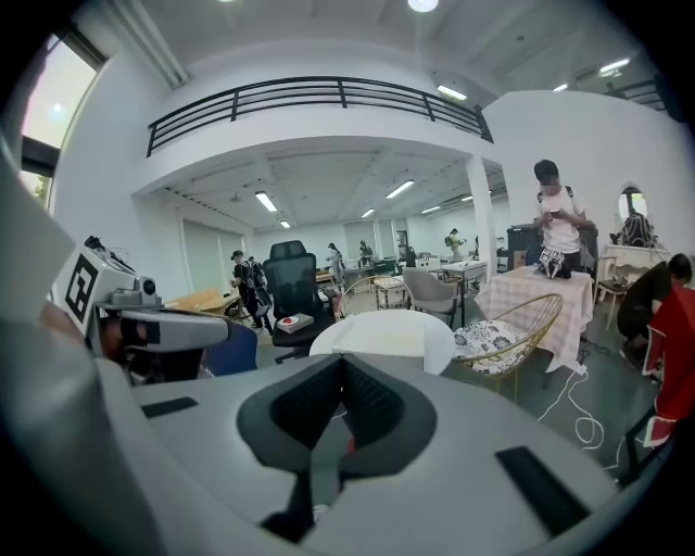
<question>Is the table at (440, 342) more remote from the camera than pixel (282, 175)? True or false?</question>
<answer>false</answer>
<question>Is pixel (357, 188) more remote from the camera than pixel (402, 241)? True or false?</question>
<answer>false</answer>
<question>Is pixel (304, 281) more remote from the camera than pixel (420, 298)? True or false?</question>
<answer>true</answer>
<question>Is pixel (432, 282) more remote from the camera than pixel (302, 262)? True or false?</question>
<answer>false</answer>
